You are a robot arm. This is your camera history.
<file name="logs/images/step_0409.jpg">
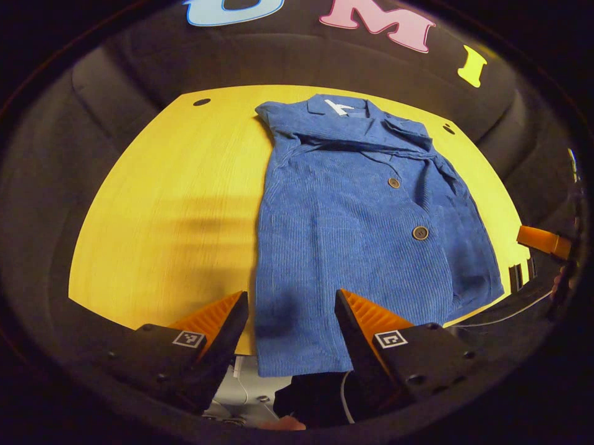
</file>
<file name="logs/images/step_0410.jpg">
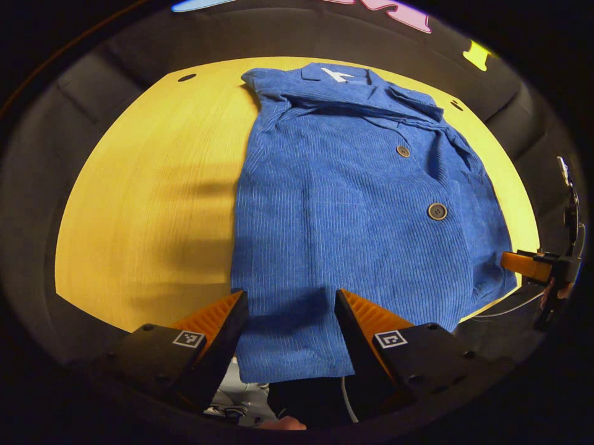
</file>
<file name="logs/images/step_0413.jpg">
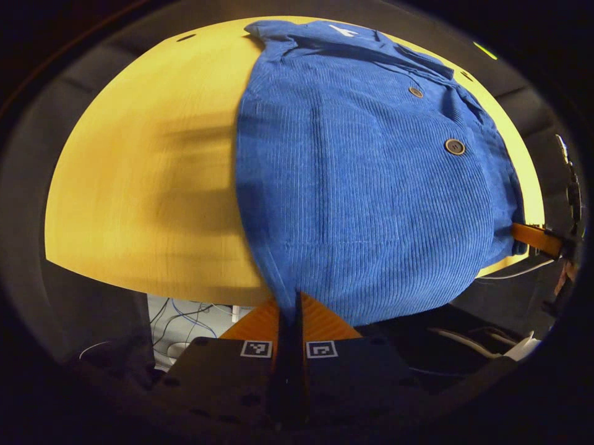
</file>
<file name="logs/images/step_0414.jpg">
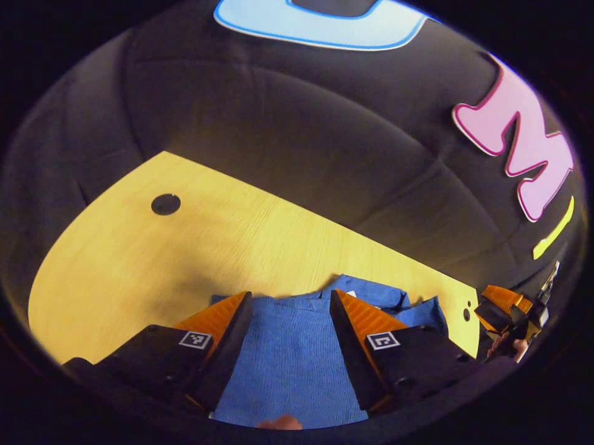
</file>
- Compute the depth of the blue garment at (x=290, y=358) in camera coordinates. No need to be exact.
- Around 8 inches.
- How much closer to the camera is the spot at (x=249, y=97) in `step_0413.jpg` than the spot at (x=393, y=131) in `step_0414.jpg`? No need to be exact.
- 3 inches.
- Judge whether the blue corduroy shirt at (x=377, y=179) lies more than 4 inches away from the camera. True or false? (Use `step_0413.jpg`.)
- True.
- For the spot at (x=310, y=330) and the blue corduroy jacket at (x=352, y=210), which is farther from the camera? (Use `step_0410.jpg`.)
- The blue corduroy jacket at (x=352, y=210).
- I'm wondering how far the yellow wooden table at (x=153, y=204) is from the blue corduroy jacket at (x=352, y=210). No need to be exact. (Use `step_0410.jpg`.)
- Around 9 inches.
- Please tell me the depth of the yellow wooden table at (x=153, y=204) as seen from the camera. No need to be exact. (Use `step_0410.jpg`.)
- Around 8 inches.
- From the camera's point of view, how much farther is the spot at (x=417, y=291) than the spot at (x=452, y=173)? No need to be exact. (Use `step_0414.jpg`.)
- Around 5 inches.
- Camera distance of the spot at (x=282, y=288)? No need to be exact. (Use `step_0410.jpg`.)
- Around 6 inches.
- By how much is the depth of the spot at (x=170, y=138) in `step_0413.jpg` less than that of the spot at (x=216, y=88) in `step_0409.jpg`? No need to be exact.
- 14 inches.
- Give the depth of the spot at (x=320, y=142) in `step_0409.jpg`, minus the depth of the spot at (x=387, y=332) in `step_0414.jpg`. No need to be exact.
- 10 inches.
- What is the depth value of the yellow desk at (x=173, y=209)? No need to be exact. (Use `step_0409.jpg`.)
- Around 10 inches.
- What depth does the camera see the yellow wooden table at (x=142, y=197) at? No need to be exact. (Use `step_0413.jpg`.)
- Around 6 inches.
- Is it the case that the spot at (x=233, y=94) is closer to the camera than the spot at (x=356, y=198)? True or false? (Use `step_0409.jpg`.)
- False.
